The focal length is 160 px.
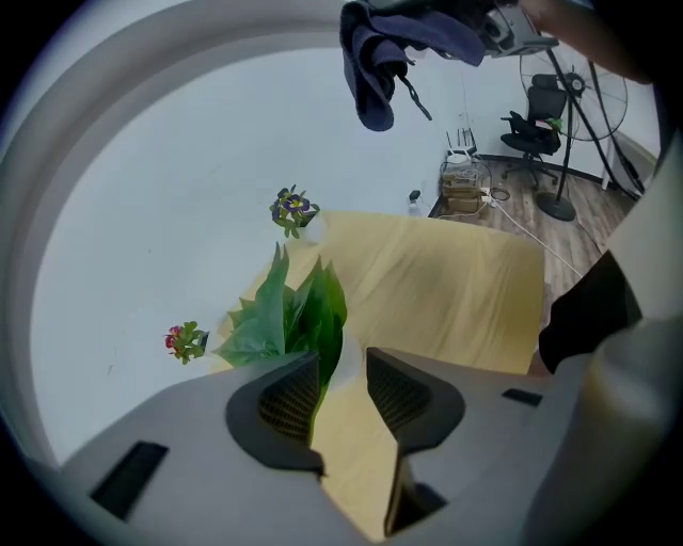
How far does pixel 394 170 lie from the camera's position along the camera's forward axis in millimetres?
776

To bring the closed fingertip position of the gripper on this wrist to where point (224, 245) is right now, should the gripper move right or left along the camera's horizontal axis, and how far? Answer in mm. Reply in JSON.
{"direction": "left", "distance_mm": 343}

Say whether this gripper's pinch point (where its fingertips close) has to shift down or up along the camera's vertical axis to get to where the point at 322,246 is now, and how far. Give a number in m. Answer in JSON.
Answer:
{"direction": "up", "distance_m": 0.118}

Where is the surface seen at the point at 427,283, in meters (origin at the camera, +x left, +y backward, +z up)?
(-0.134, -0.233, -0.018)

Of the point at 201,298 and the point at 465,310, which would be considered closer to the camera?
the point at 465,310

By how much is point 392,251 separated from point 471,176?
4.526 ft

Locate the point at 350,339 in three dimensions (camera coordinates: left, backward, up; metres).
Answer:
(-0.014, -0.233, -0.104)

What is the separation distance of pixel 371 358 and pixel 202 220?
499 mm

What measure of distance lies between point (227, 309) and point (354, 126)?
2.791 feet

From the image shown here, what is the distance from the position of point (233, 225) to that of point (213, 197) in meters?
0.093

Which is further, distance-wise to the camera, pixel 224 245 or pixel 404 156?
pixel 404 156

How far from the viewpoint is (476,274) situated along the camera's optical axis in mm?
202

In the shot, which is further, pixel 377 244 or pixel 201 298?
pixel 201 298

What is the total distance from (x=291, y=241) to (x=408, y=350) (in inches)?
17.91

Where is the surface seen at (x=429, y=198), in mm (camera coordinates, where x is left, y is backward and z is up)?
(-721, -1160, 598)

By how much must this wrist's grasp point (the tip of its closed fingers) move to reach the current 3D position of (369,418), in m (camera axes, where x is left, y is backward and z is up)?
(-0.027, -0.047, -0.130)

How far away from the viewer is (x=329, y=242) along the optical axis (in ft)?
1.350

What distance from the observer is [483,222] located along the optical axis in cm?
101.3

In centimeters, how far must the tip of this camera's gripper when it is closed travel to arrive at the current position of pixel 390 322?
13.3

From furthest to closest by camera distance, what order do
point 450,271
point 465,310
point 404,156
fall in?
point 404,156
point 450,271
point 465,310

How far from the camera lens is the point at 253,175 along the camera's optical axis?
389mm

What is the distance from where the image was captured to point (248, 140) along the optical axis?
0.339m

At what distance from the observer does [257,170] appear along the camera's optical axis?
390 mm

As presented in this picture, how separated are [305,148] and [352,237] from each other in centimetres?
36.9

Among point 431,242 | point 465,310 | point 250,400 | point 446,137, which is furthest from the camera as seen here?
point 446,137

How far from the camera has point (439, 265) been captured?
0.791ft

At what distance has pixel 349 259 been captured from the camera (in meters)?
0.341
